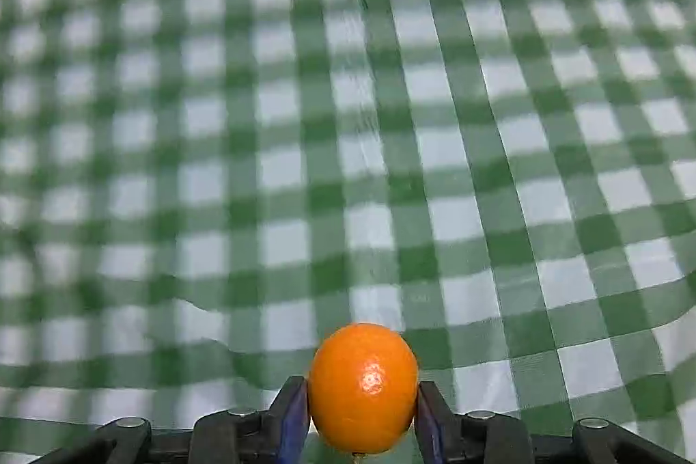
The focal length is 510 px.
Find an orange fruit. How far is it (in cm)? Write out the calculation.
Location: (362, 376)
Edge pixels: (362, 323), (362, 453)
Size in the image = 453 − 323 = 130 px
Physical size ≈ 3.7 cm
Depth = focal length × physical size ÷ size in the image = 510 × 3.7 ÷ 130 = 14.5 cm
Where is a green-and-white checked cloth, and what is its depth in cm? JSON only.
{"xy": [176, 111], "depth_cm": 38.0}
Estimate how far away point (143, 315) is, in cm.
32.3
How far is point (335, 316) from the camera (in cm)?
32.5
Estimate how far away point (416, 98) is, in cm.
37.1
